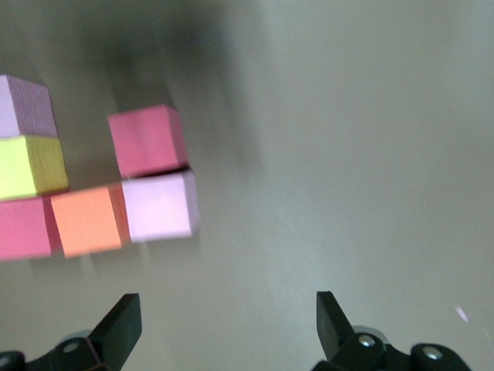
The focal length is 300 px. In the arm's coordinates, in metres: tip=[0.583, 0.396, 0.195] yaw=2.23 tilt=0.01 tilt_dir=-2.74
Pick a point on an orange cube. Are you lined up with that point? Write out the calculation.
Orange cube: at (89, 216)
Going straight down, the gripper lands at: (237, 218)
Offset right in the image: about -0.149 m
Offset up in the image: about 0.018 m
Image right, in the arm's axes = (cos(yaw), sin(yaw)) = (cos(2.23), sin(2.23)) = (-0.612, 0.790)
Image up, in the arm's axes = (-sin(yaw), cos(yaw)) = (-0.790, -0.612)
Move = offset right * image right + offset up * image up = -0.149 * (-0.612, 0.790) + 0.018 * (-0.790, -0.612) = (0.077, -0.129) m
New position = tip + move = (0.583, 0.396) + (0.077, -0.129) = (0.660, 0.267) m
Length of the move = sqrt(0.077^2 + (-0.129)^2) = 0.150 m
Lined up (within 0.02 m)? 0.150 >= 0.02, so no
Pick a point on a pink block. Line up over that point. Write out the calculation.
Pink block: at (148, 137)
Going straight down, the gripper lands at: (237, 218)
Offset right in the image: about -0.086 m
Offset up in the image: about 0.096 m
Image right, in the arm's axes = (cos(yaw), sin(yaw)) = (cos(2.23), sin(2.23)) = (-0.612, 0.790)
Image up, in the arm's axes = (-sin(yaw), cos(yaw)) = (-0.790, -0.612)
Move = offset right * image right + offset up * image up = -0.086 * (-0.612, 0.790) + 0.096 * (-0.790, -0.612) = (-0.023, -0.127) m
New position = tip + move = (0.583, 0.396) + (-0.023, -0.127) = (0.560, 0.269) m
Length of the move = sqrt((-0.023)^2 + (-0.127)^2) = 0.129 m
Lined up before the move (within 0.02 m)? 0.129 >= 0.02, so no
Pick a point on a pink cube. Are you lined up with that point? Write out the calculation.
Pink cube: at (29, 236)
Going straight down, the gripper lands at: (237, 218)
Offset right in the image: about -0.214 m
Offset up in the image: about -0.002 m
Image right, in the arm's axes = (cos(yaw), sin(yaw)) = (cos(2.23), sin(2.23)) = (-0.612, 0.790)
Image up, in the arm's axes = (-sin(yaw), cos(yaw)) = (-0.790, -0.612)
Move = offset right * image right + offset up * image up = -0.214 * (-0.612, 0.790) + (-0.002) * (-0.790, -0.612) = (0.133, -0.168) m
New position = tip + move = (0.583, 0.396) + (0.133, -0.168) = (0.716, 0.228) m
Length of the move = sqrt(0.133^2 + (-0.168)^2) = 0.214 m
Lined up (within 0.02 m)? 0.214 >= 0.02, so no
